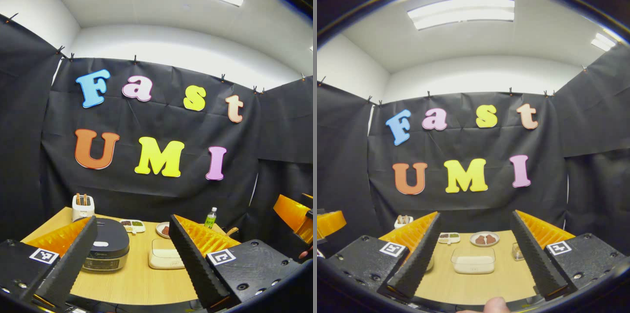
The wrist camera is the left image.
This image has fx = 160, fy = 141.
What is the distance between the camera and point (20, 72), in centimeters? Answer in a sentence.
In camera coordinates, point (20, 72) has a depth of 52.4 centimeters.
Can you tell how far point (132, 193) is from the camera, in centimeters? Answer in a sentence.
The camera sees point (132, 193) at a depth of 108.1 centimeters.
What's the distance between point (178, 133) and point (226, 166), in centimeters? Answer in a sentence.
Point (178, 133) and point (226, 166) are 47.6 centimeters apart.
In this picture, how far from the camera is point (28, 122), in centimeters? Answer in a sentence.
In this image, the depth of point (28, 122) is roughly 74.9 centimeters.
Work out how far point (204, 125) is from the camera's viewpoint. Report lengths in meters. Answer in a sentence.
From the viewpoint of this photo, point (204, 125) is 1.168 meters away.
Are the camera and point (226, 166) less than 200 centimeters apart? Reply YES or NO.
YES.
